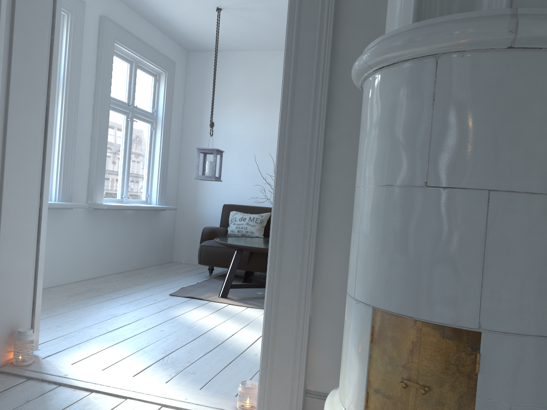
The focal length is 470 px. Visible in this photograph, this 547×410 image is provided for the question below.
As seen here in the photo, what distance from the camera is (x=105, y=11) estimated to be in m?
4.57

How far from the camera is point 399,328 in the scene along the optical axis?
3.83 ft

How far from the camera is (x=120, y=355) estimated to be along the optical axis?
101 inches

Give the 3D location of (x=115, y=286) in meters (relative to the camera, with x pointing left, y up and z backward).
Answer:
(1.46, -0.68, -4.38)

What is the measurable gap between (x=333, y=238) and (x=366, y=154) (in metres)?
0.53

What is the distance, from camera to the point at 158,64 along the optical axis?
18.0 feet

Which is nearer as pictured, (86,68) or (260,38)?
(86,68)

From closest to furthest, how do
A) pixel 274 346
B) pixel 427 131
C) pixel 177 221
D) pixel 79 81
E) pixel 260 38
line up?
pixel 427 131
pixel 274 346
pixel 79 81
pixel 260 38
pixel 177 221

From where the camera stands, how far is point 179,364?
8.16 ft

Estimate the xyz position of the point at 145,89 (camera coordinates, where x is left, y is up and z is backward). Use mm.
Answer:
(1492, 1444, -5500)

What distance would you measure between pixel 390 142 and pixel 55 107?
362 cm

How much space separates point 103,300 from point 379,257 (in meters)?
3.09

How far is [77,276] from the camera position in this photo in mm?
4493

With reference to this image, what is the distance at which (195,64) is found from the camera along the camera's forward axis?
6254 mm

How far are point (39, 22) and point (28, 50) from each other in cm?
16

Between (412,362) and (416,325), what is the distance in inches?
3.6

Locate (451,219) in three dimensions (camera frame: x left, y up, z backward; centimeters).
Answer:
(-41, -1, -109)

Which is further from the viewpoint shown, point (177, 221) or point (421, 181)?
point (177, 221)

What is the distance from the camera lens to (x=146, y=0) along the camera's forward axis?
4750 millimetres

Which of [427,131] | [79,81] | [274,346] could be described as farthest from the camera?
[79,81]

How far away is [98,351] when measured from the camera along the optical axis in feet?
8.49

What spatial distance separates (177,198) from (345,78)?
4.82 m

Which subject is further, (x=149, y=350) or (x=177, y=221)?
(x=177, y=221)
